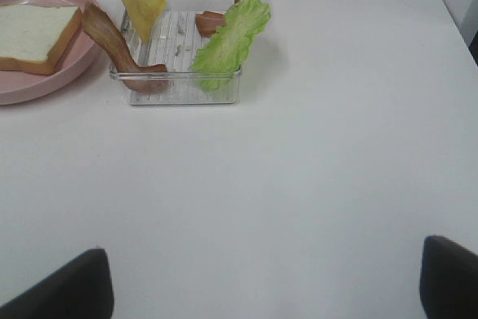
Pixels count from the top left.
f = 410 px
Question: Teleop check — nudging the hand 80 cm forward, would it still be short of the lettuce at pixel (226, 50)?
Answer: nope

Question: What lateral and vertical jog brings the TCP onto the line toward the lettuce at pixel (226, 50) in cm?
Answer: In the wrist camera view, aligning the jaws with the lettuce at pixel (226, 50) takes a move of 2.8 cm left and 3.0 cm up.

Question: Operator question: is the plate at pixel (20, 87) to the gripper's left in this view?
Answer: yep

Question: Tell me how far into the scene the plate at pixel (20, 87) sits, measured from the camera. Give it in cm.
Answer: The camera depth at the plate at pixel (20, 87) is 45.1 cm.

